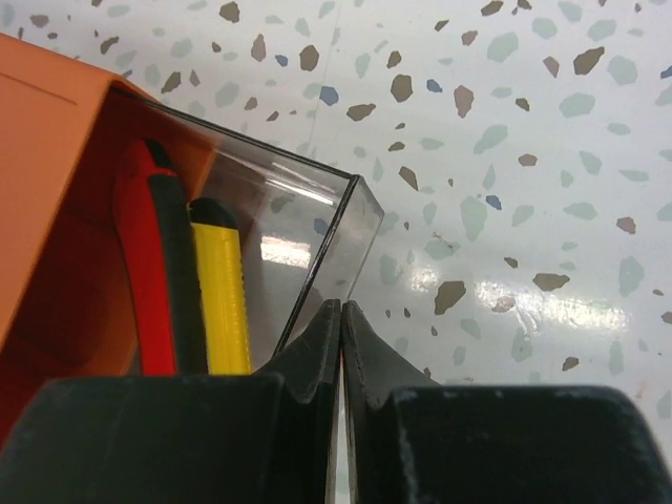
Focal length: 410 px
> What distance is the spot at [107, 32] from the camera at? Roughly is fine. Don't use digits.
Three hundred thirty-four millimetres.
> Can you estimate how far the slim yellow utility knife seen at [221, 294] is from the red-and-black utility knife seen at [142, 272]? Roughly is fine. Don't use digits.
Thirty-five millimetres.
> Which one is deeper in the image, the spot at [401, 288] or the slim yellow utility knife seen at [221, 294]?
The spot at [401, 288].
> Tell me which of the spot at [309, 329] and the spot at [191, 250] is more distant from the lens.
The spot at [191, 250].
